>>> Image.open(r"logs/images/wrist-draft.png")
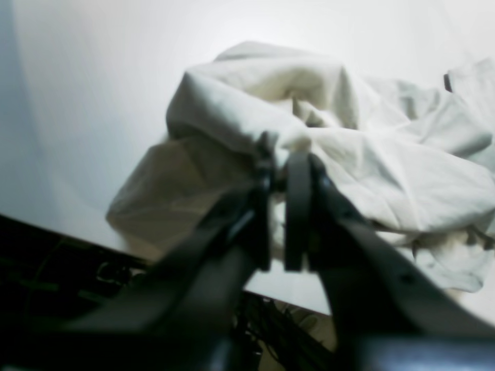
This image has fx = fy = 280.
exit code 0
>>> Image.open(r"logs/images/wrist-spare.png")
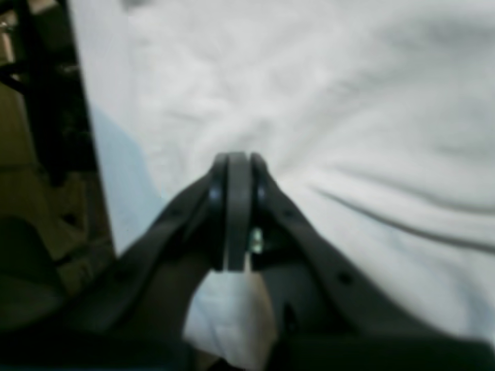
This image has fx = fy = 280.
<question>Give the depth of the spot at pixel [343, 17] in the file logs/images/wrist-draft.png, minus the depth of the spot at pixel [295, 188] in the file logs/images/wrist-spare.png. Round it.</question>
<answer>15 cm</answer>
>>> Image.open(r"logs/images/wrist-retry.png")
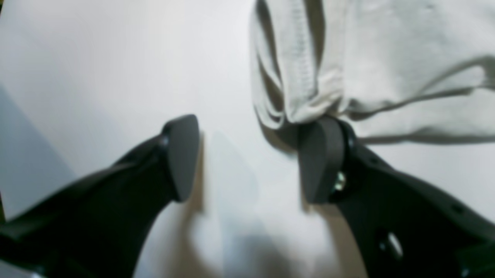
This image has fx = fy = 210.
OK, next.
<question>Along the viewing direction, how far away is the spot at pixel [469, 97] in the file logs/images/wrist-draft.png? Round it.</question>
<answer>33 cm</answer>
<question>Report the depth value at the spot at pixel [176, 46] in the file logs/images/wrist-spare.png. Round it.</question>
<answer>16 cm</answer>
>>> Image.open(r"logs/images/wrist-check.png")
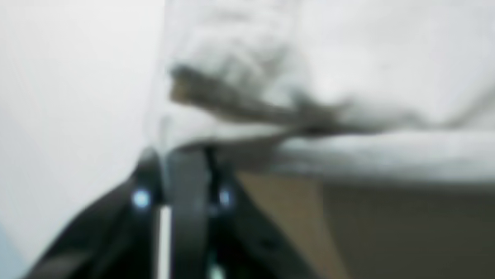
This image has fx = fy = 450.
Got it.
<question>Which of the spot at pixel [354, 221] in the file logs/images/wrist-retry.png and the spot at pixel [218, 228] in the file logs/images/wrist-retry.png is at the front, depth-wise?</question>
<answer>the spot at pixel [354, 221] in the file logs/images/wrist-retry.png</answer>
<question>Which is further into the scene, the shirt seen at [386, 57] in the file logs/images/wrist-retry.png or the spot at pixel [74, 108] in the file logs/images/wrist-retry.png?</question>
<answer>the spot at pixel [74, 108] in the file logs/images/wrist-retry.png</answer>
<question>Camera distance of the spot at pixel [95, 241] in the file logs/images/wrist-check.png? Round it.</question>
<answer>8 cm</answer>
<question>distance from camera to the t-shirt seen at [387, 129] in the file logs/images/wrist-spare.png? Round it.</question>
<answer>13 cm</answer>
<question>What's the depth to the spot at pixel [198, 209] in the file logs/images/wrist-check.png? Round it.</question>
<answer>10 cm</answer>
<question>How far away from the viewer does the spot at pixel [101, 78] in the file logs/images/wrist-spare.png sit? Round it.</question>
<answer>19 cm</answer>
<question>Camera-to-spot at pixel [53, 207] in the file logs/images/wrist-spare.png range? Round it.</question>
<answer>144 cm</answer>
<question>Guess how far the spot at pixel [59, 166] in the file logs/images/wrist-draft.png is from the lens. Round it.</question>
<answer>22 cm</answer>
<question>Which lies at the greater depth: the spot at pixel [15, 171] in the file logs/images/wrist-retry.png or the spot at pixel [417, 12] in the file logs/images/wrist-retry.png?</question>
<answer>the spot at pixel [15, 171] in the file logs/images/wrist-retry.png</answer>
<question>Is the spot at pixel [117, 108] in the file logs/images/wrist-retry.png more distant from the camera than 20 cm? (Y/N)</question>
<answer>N</answer>
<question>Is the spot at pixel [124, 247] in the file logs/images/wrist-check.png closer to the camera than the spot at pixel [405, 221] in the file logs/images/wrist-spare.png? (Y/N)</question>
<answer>Y</answer>
